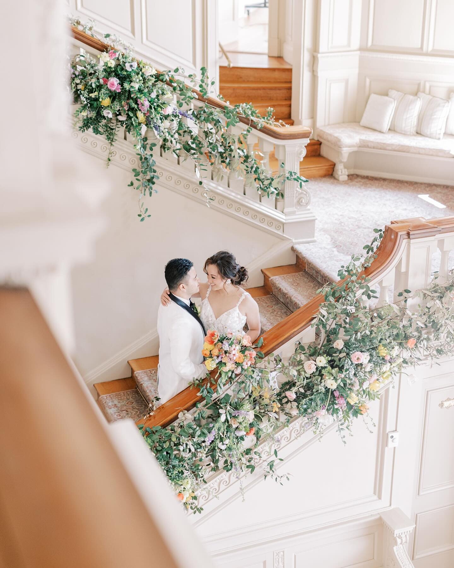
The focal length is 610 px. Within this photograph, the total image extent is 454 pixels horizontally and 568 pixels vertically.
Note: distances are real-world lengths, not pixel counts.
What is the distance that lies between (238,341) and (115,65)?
7.33 ft

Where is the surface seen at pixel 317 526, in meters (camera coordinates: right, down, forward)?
(0.65, 1.74, 4.36)

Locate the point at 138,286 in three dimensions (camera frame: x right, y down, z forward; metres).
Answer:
(-0.72, 0.02, 4.97)

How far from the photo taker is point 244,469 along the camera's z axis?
3787 millimetres

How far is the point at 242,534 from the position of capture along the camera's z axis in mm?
4137

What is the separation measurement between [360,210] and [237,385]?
334 centimetres

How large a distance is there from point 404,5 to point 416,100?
1099 mm

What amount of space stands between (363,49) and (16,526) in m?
7.98

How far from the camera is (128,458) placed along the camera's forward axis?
1.28ft

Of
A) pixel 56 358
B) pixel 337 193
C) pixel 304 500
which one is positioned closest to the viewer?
pixel 56 358

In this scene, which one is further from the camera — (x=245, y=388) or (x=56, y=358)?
(x=245, y=388)

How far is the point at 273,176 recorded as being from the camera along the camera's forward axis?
17.7ft

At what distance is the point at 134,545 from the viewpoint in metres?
0.32

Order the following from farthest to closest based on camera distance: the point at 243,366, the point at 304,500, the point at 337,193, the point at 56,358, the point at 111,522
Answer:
the point at 337,193 > the point at 304,500 > the point at 243,366 > the point at 56,358 > the point at 111,522

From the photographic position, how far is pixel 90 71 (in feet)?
14.0

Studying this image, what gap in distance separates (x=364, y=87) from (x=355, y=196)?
1810 mm

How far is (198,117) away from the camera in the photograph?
468 centimetres

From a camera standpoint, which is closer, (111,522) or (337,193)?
(111,522)

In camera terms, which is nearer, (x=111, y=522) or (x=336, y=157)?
(x=111, y=522)

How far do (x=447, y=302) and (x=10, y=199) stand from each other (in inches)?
143

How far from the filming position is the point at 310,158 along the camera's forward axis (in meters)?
7.47

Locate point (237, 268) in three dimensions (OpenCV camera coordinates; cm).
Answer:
(7, -10, 391)

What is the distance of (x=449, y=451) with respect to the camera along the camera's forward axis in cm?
467
